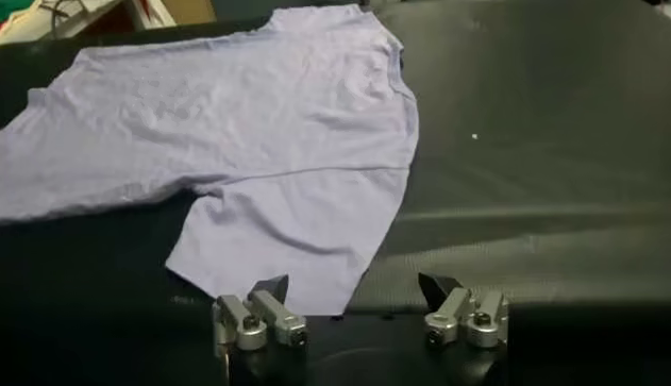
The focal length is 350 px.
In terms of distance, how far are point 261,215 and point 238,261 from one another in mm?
38

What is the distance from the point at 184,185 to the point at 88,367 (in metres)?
0.142

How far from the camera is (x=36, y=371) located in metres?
0.225

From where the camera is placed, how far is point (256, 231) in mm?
258

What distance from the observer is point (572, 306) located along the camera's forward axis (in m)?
0.228

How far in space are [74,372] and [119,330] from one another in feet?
0.116

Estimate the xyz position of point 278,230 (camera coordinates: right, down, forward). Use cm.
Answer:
(-4.1, 2.7, 25.3)

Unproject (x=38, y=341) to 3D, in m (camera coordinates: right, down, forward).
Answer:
(-0.195, 0.098, 0.232)

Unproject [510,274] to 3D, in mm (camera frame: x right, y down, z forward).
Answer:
(123, 57, 244)

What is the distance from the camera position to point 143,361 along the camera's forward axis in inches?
9.20

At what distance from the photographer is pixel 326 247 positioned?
9.53 inches

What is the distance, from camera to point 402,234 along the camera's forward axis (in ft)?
0.815

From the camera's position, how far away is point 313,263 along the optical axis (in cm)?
25.1

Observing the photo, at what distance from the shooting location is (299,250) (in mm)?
247

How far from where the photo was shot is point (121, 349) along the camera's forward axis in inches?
8.85
